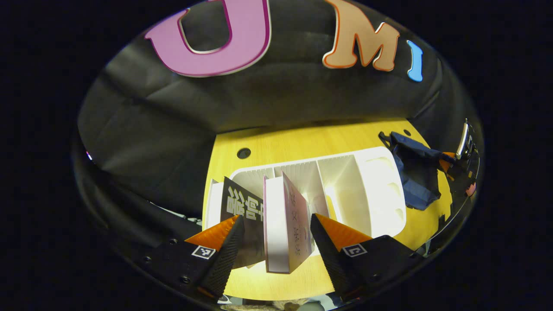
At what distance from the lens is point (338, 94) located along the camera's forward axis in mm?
371

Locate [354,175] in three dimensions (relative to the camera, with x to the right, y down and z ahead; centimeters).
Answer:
(16.5, 4.2, 25.8)

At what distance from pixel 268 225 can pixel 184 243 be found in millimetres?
110

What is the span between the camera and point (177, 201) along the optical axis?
1.637ft

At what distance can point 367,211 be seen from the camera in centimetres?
20.5

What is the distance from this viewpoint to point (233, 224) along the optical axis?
120 mm

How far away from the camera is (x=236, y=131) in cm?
56.7

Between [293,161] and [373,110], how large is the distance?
49.4 cm

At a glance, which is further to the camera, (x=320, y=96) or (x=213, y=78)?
(x=320, y=96)

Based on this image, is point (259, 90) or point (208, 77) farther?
point (259, 90)

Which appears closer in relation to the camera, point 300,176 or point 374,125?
point 300,176

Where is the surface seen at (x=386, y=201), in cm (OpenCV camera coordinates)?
(21.7, 10.0, 19.7)

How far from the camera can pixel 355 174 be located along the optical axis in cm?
25.3

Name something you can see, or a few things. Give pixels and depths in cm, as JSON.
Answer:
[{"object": "stiff pink book", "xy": [287, 224], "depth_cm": 15.0}]

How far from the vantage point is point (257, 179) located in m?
0.275

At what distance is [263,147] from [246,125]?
11.7 centimetres

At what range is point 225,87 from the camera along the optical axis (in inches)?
11.74

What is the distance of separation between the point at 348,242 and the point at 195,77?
430mm
